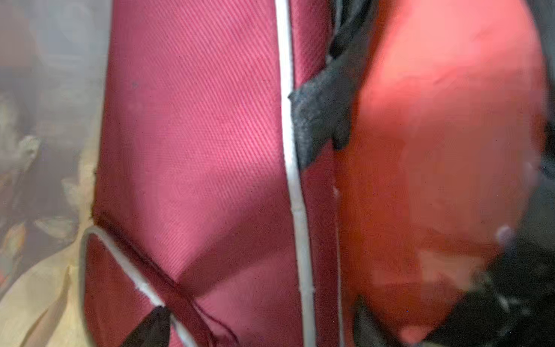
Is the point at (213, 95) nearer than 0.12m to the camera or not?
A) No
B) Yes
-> B)
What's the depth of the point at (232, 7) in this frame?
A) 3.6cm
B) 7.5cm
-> B)
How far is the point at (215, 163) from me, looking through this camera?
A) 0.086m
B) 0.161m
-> A)
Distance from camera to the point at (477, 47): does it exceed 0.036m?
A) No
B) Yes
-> B)
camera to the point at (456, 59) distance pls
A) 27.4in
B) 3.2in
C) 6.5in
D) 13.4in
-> B)
